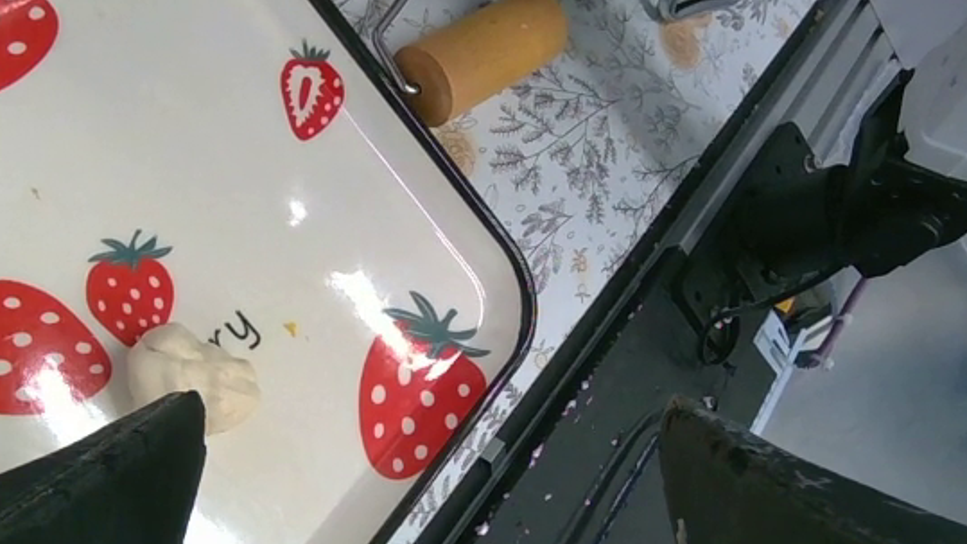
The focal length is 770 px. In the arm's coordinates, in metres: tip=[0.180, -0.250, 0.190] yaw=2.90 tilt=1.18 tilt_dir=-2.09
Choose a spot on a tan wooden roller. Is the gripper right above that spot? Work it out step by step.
Tan wooden roller: at (478, 54)
Spot straight below the gripper: (174, 447)
Error right in the image ≈ 0.115 m
Error up in the image ≈ 0.185 m
Image right, in the arm's axes = (cos(yaw), sin(yaw)) = (cos(2.90), sin(2.90)) = (-0.971, 0.239)
Image up, in the arm's axes = (-sin(yaw), cos(yaw)) = (-0.239, -0.971)
Move = error right * image right + error up * image up = 0.115 * (-0.971, 0.239) + 0.185 * (-0.239, -0.971) = (-0.156, -0.152) m
New position = tip + move = (0.180, -0.250) + (-0.156, -0.152) = (0.024, -0.402) m
Length of the move = sqrt((-0.156)^2 + (-0.152)^2) = 0.218 m
Lined up (within 0.02 m)? 0.218 >= 0.02, so no
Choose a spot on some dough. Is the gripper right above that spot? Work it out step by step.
Dough: at (176, 363)
Spot straight below the gripper: (174, 447)
Error right in the image ≈ -0.010 m
Error up in the image ≈ 0.027 m
Image right, in the arm's axes = (cos(yaw), sin(yaw)) = (cos(2.90), sin(2.90)) = (-0.971, 0.239)
Image up, in the arm's axes = (-sin(yaw), cos(yaw)) = (-0.239, -0.971)
Move = error right * image right + error up * image up = -0.010 * (-0.971, 0.239) + 0.027 * (-0.239, -0.971) = (0.003, -0.029) m
New position = tip + move = (0.180, -0.250) + (0.003, -0.029) = (0.183, -0.279) m
Length of the move = sqrt(0.003^2 + (-0.029)^2) = 0.029 m
Lined up (within 0.02 m)? 0.029 >= 0.02, so no
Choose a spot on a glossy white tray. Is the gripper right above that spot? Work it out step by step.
Glossy white tray: at (43, 106)
Spot straight below the gripper: (174, 447)
Error right in the image ≈ -0.059 m
Error up in the image ≈ 0.122 m
Image right, in the arm's axes = (cos(yaw), sin(yaw)) = (cos(2.90), sin(2.90)) = (-0.971, 0.239)
Image up, in the arm's axes = (-sin(yaw), cos(yaw)) = (-0.239, -0.971)
Move = error right * image right + error up * image up = -0.059 * (-0.971, 0.239) + 0.122 * (-0.239, -0.971) = (0.028, -0.133) m
New position = tip + move = (0.180, -0.250) + (0.028, -0.133) = (0.208, -0.383) m
Length of the move = sqrt(0.028^2 + (-0.133)^2) = 0.136 m
Lined up (within 0.02 m)? 0.136 >= 0.02, so no
